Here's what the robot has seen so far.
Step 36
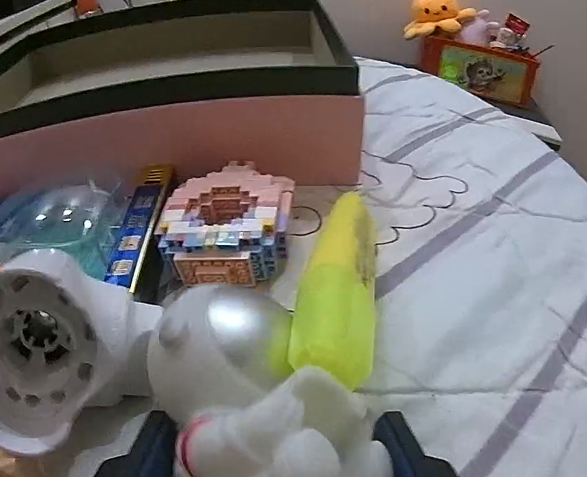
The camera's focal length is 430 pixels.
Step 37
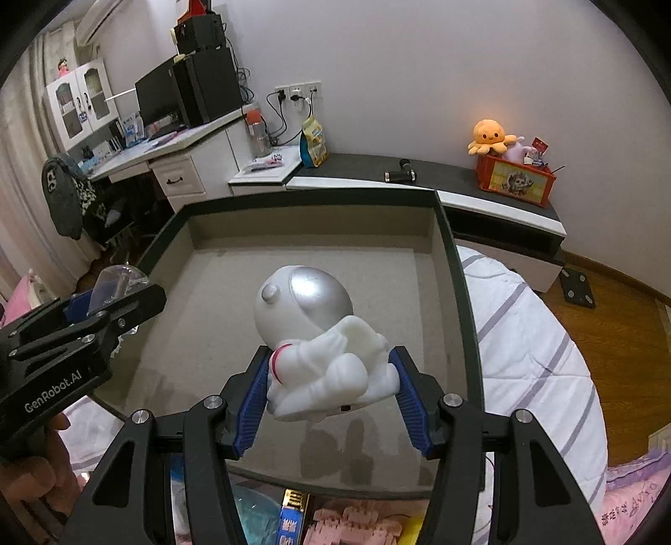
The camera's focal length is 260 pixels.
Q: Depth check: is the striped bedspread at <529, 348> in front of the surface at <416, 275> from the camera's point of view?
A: yes
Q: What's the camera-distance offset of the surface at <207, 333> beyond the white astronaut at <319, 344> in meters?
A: ~0.117 m
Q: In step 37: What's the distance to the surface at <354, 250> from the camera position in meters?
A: ~0.248 m
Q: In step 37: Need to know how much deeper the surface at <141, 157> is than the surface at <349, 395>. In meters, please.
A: ~0.763 m
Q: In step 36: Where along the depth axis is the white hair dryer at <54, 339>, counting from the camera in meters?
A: ~0.109 m
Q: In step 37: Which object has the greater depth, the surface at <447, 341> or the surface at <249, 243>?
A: the surface at <249, 243>
